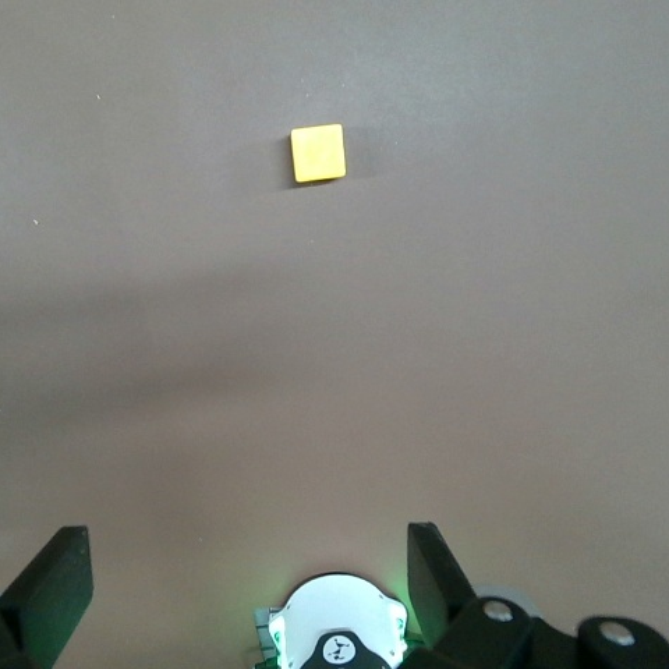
the yellow block at 317,147 vertical displacement from fingertip boresight, wrist camera - Up 20.3 centimetres.
TCP lateral offset to the yellow block at 317,147 - Right 4.6 centimetres.
camera-to-yellow block at 317,147 distance - 53.1 centimetres.
